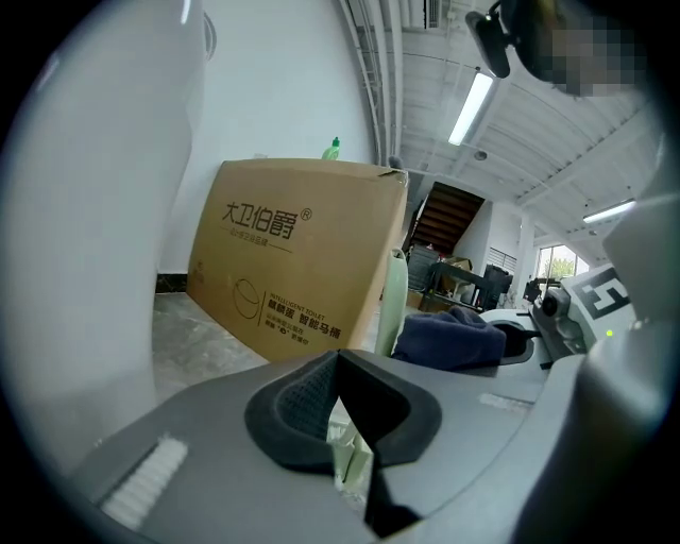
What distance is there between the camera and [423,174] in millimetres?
2708

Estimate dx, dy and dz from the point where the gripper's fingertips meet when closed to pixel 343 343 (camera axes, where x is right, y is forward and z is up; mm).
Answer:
(8, 288, -135)

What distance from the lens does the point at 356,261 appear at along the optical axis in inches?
15.36

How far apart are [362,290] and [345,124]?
1.896 m

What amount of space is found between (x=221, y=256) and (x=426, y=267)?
302.8 centimetres

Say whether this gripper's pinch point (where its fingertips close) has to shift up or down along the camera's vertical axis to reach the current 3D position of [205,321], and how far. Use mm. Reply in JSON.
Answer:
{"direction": "down", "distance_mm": 137}

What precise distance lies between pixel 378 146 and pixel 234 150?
2598 millimetres

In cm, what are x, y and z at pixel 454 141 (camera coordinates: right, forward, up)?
(161.3, 156.4, 180.3)

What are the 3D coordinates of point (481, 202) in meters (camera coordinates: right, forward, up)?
(3.205, 2.696, 1.545)

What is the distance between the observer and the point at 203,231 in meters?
0.559

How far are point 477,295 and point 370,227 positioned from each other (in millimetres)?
3374

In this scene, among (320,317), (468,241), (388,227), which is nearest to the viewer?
(388,227)

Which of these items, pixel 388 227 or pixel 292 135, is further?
pixel 292 135

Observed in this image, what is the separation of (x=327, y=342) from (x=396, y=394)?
37.8 centimetres

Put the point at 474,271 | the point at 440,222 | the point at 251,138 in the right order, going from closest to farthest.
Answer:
the point at 251,138, the point at 474,271, the point at 440,222

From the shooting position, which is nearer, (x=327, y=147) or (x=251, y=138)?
(x=251, y=138)

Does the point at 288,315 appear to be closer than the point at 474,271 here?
Yes

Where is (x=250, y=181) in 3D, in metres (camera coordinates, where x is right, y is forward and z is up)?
(-0.310, 0.485, 0.322)

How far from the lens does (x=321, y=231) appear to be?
409 millimetres

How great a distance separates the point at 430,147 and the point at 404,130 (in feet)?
1.876

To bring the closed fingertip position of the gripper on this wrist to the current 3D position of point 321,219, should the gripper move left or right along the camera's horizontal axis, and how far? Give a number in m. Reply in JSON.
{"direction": "left", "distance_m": 0.051}

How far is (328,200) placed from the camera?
404mm

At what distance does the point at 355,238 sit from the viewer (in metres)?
0.390

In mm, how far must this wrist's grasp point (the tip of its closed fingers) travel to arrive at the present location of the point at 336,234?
326

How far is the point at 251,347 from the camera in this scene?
0.471 m

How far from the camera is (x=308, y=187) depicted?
1.375 ft

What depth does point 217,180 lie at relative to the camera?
0.552 meters
